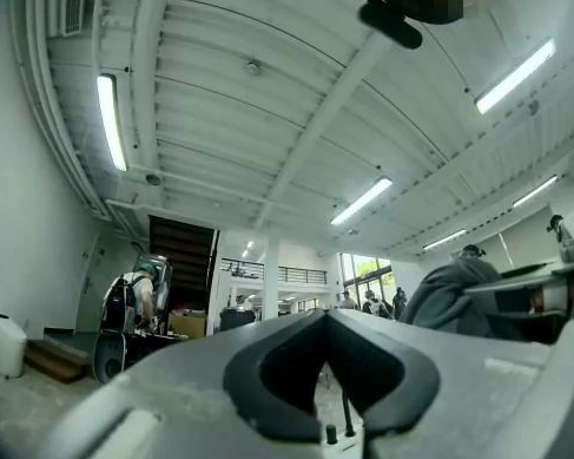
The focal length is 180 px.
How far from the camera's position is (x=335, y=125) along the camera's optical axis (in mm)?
1550

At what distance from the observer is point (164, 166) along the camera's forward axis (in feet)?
6.964

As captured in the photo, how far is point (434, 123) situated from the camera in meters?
1.289

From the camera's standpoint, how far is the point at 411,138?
1520 mm

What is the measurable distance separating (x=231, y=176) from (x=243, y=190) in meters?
0.302

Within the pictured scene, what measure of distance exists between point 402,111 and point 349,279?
4742mm

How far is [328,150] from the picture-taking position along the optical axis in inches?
71.97

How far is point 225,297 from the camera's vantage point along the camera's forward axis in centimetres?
357.0

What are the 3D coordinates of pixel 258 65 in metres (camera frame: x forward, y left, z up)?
(1.110, 0.284, 1.289)

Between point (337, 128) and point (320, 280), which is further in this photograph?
point (320, 280)

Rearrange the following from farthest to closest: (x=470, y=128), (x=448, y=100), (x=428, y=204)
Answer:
1. (x=428, y=204)
2. (x=470, y=128)
3. (x=448, y=100)

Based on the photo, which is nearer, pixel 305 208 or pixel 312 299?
pixel 305 208

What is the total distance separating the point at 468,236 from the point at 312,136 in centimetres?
535.0

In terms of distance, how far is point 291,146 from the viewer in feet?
6.020

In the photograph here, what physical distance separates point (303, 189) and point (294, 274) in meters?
3.192

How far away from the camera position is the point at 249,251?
5.138 meters

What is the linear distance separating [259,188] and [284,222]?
988 millimetres

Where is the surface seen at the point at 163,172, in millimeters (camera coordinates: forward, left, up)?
(1921, 1499, 644)

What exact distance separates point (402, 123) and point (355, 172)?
844mm

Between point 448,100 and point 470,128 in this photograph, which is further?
point 470,128

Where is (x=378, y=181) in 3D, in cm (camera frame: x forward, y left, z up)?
(179.7, -103.8, 55.4)

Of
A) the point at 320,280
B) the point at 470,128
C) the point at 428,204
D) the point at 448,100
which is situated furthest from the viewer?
the point at 320,280

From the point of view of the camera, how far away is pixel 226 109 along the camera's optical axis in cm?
146.9
